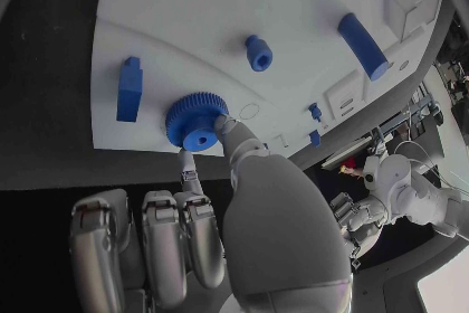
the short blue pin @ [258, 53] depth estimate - 7 centimetres
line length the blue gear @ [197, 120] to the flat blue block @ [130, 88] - 6 centimetres
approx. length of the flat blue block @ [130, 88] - 3 centimetres
